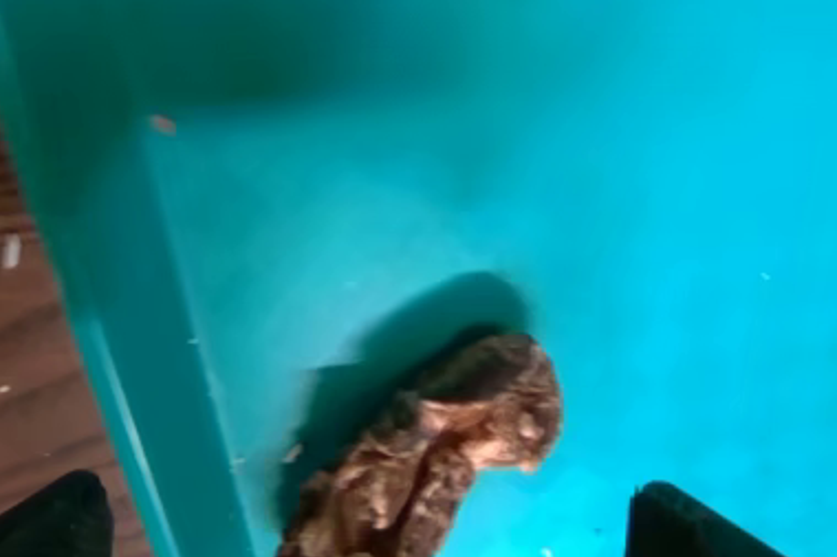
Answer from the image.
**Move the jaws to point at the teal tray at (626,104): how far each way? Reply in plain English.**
That's 4.6 cm to the right and 4.1 cm up.

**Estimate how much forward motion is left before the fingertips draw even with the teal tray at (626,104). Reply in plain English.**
Approx. 5.6 cm.

